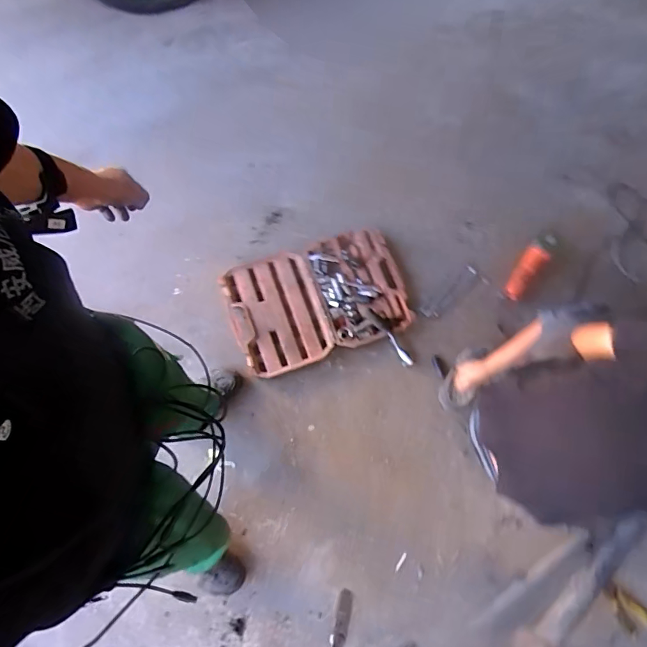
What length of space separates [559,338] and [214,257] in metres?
1.097

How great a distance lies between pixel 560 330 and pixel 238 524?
3.567ft

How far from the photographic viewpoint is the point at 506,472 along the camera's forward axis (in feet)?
3.750

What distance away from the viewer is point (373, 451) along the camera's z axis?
55.61 inches

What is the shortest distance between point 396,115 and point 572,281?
90.9 centimetres

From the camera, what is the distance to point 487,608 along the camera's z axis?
1.281 m

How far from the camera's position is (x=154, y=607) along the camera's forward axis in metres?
1.250

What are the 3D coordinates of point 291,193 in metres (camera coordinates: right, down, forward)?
(-0.113, -0.457, 1.594)

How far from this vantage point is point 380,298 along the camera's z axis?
4.781 ft

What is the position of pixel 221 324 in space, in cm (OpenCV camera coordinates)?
(-32.5, 0.5, 143.2)

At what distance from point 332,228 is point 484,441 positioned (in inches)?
33.28

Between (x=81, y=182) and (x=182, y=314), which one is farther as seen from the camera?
(x=182, y=314)

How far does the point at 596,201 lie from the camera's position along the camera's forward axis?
67.21 inches

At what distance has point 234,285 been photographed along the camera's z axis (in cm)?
147.1

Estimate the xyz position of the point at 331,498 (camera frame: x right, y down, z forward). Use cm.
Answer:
(2.4, 54.2, 137.2)

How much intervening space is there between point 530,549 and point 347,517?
0.556m

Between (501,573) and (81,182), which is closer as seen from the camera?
(81,182)

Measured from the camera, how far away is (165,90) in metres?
1.697

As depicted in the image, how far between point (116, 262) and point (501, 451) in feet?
4.254

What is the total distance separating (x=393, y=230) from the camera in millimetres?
1575

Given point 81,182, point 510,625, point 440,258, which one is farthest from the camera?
point 440,258

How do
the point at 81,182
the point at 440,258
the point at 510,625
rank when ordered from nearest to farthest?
the point at 81,182 → the point at 510,625 → the point at 440,258

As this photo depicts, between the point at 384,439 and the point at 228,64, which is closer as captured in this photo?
the point at 384,439
